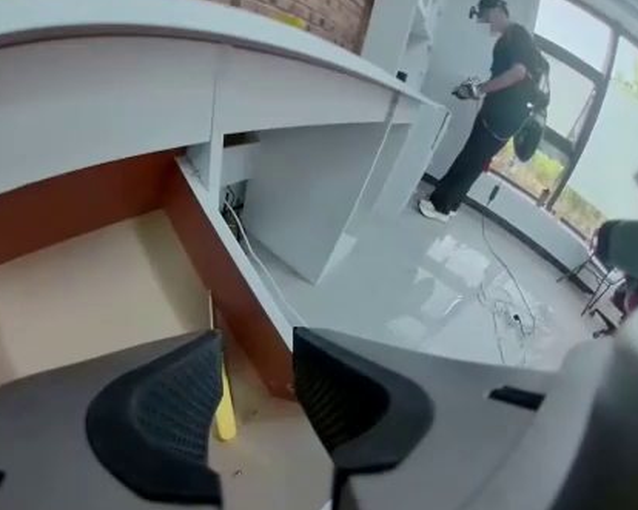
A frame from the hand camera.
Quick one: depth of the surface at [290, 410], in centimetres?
21.4 cm, roughly.

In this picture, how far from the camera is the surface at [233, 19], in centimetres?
Close to 6.6 cm.

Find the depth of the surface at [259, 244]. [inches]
Approximately 38.6 in.

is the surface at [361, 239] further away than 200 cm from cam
no

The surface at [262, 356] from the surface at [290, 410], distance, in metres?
Approximately 0.061 m.

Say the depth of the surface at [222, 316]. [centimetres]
Roughly 24.6 cm from the viewpoint.

